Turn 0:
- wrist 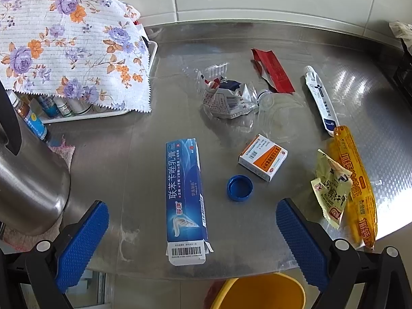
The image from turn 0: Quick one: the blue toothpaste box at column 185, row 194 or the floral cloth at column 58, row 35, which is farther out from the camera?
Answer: The floral cloth.
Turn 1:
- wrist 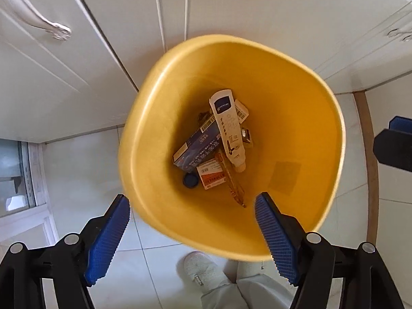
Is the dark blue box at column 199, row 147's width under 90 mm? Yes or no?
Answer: Yes.
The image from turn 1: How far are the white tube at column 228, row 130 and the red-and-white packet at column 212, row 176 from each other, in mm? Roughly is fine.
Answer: ~94 mm.
